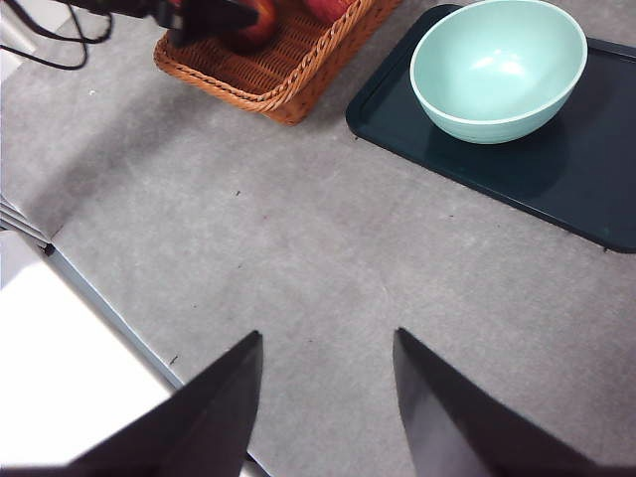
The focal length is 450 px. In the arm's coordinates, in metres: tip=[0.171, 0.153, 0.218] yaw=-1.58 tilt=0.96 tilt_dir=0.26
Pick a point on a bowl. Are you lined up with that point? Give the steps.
Bowl: pixel (498, 67)
Spot straight below the gripper: (434, 437)
Gap right in the image ≈ 0.087 m
Gap up in the image ≈ 0.279 m
Image right, in the arm's axes = (cos(yaw), sin(yaw)) = (cos(-1.58), sin(-1.58)) = (-0.009, -1.000)
Image up, in the arm's axes = (-sin(yaw), cos(yaw)) = (1.000, -0.009)
Move = gap right × image right + gap up × image up = 0.087 × (-0.009, -1.000) + 0.279 × (1.000, -0.009) = (0.278, -0.090) m
New position = tip + move = (0.171, 0.153) + (0.278, -0.090) = (0.449, 0.063) m
Length of the move = √(0.278² + (-0.090)²) = 0.292 m
Lined up (within 0.02 m)? 0.292 ≥ 0.02, so no
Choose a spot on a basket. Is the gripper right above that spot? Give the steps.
Basket: pixel (252, 81)
Spot straight below the gripper: (434, 437)
Gap right in the image ≈ -0.145 m
Gap up in the image ≈ 0.344 m
Image right, in the arm's axes = (cos(yaw), sin(yaw)) = (cos(-1.58), sin(-1.58)) = (-0.009, -1.000)
Image up, in the arm's axes = (-sin(yaw), cos(yaw)) = (1.000, -0.009)
Move = gap right × image right + gap up × image up = -0.145 × (-0.009, -1.000) + 0.344 × (1.000, -0.009) = (0.345, 0.142) m
New position = tip + move = (0.171, 0.153) + (0.345, 0.142) = (0.516, 0.295) m
Length of the move = √(0.345² + 0.142²) = 0.373 m
Lined up (within 0.02 m)? 0.373 ≥ 0.02, so no
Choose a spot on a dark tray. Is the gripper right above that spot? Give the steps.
Dark tray: pixel (568, 173)
Spot straight below the gripper: (434, 437)
Gap right in the image ≈ 0.117 m
Gap up in the image ≈ 0.173 m
Image right, in the arm's axes = (cos(yaw), sin(yaw)) = (cos(-1.58), sin(-1.58)) = (-0.009, -1.000)
Image up, in the arm's axes = (-sin(yaw), cos(yaw)) = (1.000, -0.009)
Move = gap right × image right + gap up × image up = 0.117 × (-0.009, -1.000) + 0.173 × (1.000, -0.009) = (0.172, -0.119) m
New position = tip + move = (0.171, 0.153) + (0.172, -0.119) = (0.343, 0.034) m
Length of the move = √(0.172² + (-0.119)²) = 0.209 m
Lined up (within 0.02 m)? 0.209 ≥ 0.02, so no
